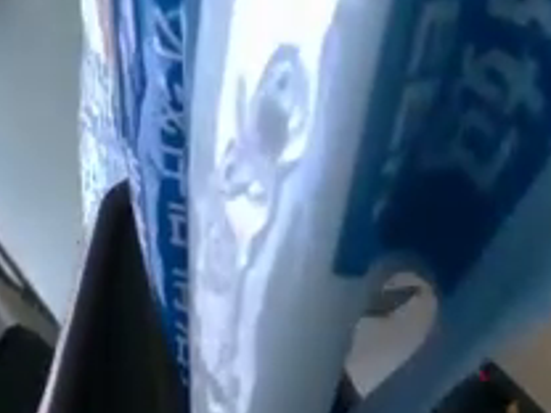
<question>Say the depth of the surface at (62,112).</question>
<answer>179.4 cm</answer>
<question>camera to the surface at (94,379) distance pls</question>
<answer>8.7 cm</answer>
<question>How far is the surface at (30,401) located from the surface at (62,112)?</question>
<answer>133.7 cm</answer>
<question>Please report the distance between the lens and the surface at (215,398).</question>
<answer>6.6 cm</answer>
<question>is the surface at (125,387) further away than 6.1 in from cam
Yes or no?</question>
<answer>No</answer>
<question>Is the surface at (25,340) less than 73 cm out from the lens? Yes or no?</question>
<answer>Yes</answer>
